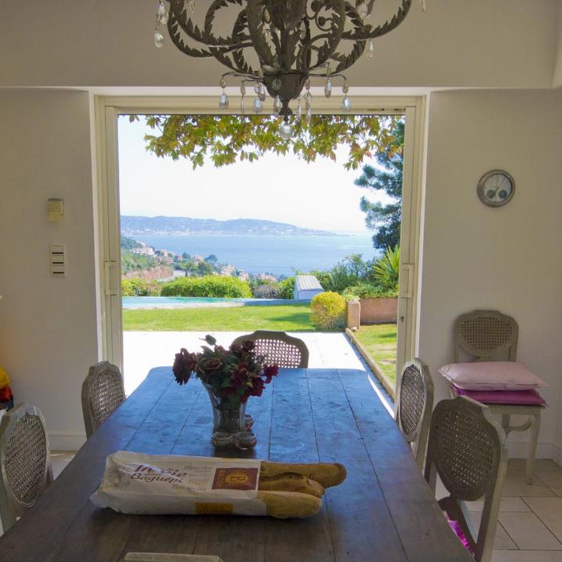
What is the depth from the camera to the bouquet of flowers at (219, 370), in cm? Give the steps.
Opposite edges: (174, 357), (276, 375)
Real size across the view ≈ 30.1 cm
Size in the image = √((276 - 174)² + (375 - 357)²) = 104 px
Focal length ≈ 710 px
Distance from the camera = focal length × real size / size in the image = 710 × 30.1 / 104 = 205.5 cm
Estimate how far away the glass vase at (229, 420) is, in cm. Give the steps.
Opposite edges: (209, 390), (252, 451)
Real size across the view ≈ 22.5 cm
Size in the image = √((252 - 209)² + (451 - 390)²) = 75 px
Distance from the camera = focal length × real size / size in the image = 710 × 22.5 / 75 = 213.0 cm
